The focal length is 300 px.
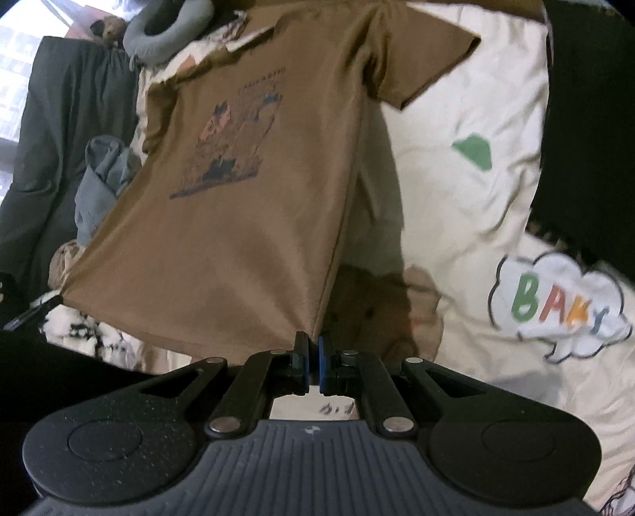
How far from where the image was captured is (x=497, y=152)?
0.913 ft

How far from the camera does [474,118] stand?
295mm

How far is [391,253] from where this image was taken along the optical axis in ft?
1.11

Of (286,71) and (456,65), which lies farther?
(286,71)

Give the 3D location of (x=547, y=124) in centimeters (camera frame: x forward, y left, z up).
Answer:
(19.9, -22.9, 14.8)

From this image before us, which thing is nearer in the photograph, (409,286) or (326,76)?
(409,286)

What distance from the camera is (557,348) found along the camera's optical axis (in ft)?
0.75

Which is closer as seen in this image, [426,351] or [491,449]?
[491,449]

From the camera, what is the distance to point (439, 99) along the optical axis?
1.046 feet

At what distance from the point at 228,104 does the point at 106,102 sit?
49.8cm

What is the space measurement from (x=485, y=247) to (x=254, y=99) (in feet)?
1.50

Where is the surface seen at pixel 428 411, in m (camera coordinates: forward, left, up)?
(0.065, -0.028, -0.035)

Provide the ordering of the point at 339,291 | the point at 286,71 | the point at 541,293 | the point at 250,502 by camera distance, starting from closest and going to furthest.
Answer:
the point at 250,502 < the point at 541,293 < the point at 339,291 < the point at 286,71

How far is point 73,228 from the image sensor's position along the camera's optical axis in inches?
27.67

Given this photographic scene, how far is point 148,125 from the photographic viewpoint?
584mm

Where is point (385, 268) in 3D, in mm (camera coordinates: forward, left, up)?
(341, -79, 6)

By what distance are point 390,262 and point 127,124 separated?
0.89 m

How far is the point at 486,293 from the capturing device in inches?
10.77

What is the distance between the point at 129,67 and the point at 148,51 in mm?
129

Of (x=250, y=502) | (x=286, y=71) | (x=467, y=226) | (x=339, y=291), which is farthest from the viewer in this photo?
(x=286, y=71)

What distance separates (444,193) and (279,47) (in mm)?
440

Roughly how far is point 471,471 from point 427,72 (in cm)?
44.5

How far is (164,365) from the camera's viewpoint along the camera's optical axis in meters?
0.53
